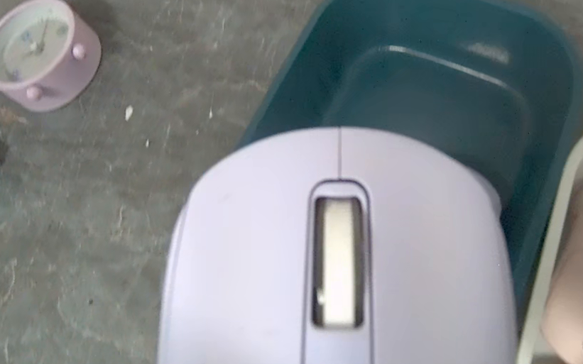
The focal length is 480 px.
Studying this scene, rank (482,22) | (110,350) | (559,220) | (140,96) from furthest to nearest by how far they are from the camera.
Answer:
1. (140,96)
2. (110,350)
3. (482,22)
4. (559,220)

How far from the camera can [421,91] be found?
322 mm

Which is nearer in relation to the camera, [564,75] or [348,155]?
[348,155]

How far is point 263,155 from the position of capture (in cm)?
8.3

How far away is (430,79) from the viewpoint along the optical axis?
0.322 meters

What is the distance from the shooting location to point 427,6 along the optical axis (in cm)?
29.2

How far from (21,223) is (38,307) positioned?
0.064 metres

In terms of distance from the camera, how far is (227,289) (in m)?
0.076

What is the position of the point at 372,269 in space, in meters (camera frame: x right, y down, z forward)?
(0.013, 0.012, 0.073)

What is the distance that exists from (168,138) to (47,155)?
0.101 metres

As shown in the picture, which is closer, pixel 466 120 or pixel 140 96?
pixel 466 120

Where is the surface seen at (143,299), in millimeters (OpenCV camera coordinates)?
(-96, 71, 340)

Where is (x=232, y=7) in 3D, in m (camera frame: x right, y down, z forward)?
(-0.048, -0.138, 0.396)

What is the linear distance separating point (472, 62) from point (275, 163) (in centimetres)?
27.1

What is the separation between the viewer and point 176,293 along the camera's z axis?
0.080 meters

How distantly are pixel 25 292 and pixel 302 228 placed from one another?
350 mm

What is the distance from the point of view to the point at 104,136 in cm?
39.0

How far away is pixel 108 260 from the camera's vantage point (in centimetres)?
35.6

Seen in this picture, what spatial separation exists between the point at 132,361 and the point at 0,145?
209 millimetres

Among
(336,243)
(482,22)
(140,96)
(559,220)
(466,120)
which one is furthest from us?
(140,96)

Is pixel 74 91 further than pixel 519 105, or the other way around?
pixel 74 91

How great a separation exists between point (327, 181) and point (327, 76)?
251 millimetres

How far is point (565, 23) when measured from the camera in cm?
31.4
